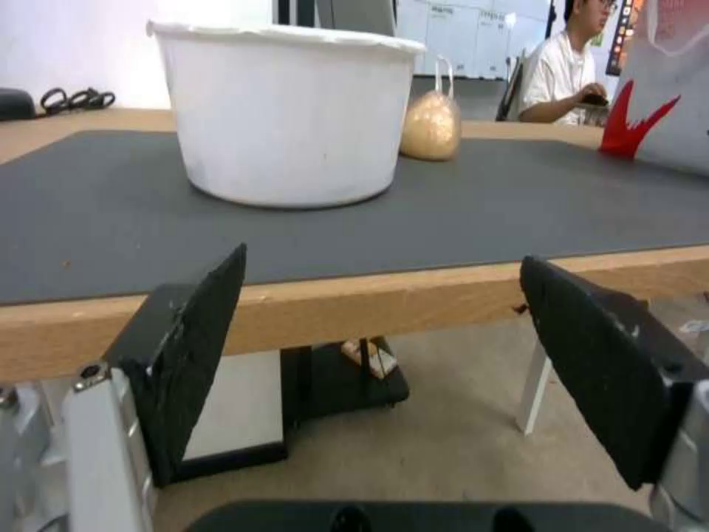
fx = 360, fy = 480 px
How do the bowl located at (x=284, y=110) and the spot at (x=77, y=352) compare, which is closer to the camera?
a. the spot at (x=77, y=352) b. the bowl located at (x=284, y=110)
a.
Which sits further from the lens, the spot at (x=482, y=132) or the spot at (x=522, y=60)?
a. the spot at (x=522, y=60) b. the spot at (x=482, y=132)
a.
Give the 3D distance separating the bowl located at (x=284, y=110) and the spot at (x=538, y=281).
a. 5.1 inches b. 3.5 inches c. 7.3 inches
c.
please estimate depth for the spot at (x=194, y=311)
a. 6.2 inches b. 3.8 inches
b.
i need the depth for the spot at (x=342, y=485)
a. 23.2 inches b. 40.8 inches c. 13.2 inches
b.
is the spot at (x=544, y=64) more distant from the lens than the spot at (x=538, y=281)
a. Yes b. No
a.
Not the pixel distance, the real one: how far is the spot at (x=522, y=60) from the spot at (x=544, y=64)?
a. 8.4 inches b. 5.4 inches c. 2.3 inches d. 3.5 inches
a.
